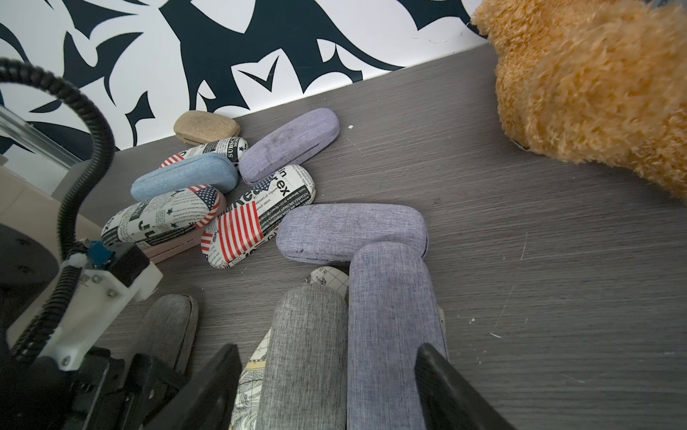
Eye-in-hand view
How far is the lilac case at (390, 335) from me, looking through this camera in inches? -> 6.0
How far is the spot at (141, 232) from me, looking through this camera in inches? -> 11.2
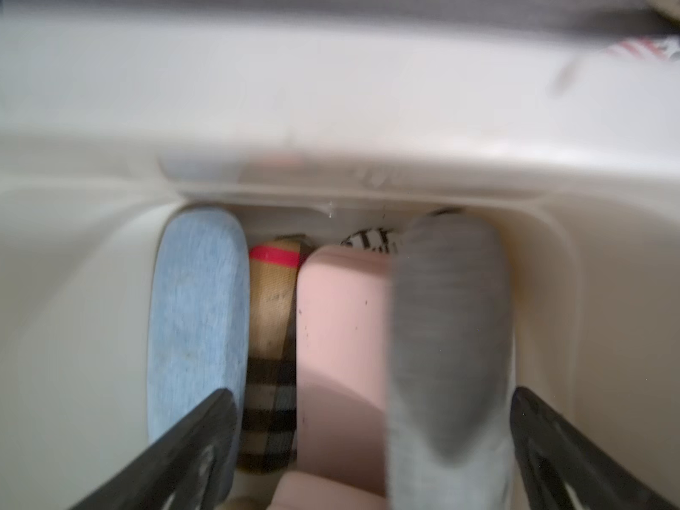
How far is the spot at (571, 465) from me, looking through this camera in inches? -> 2.5
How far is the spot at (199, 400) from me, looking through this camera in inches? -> 6.0
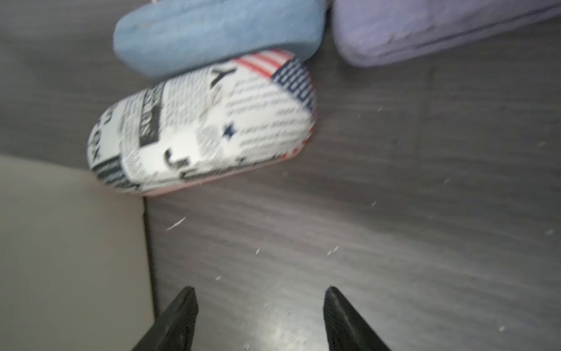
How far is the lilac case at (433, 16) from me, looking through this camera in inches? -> 4.7
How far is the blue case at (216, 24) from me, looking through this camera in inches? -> 5.1
